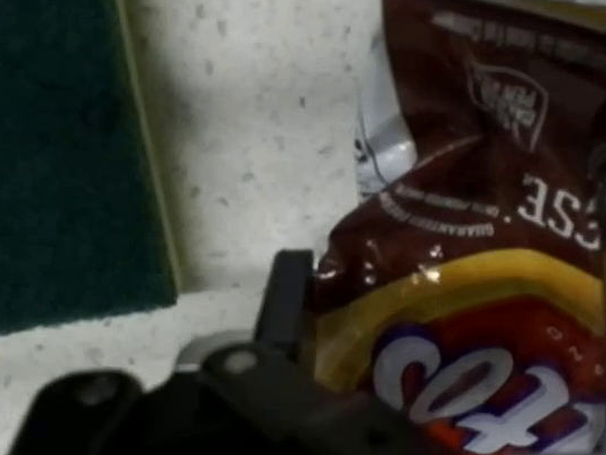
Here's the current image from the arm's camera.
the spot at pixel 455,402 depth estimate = 17.8 cm
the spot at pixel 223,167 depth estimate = 18.6 cm
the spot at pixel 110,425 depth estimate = 10.4 cm
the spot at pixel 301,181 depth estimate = 18.8 cm
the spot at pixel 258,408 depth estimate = 10.4 cm
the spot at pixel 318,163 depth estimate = 18.6 cm
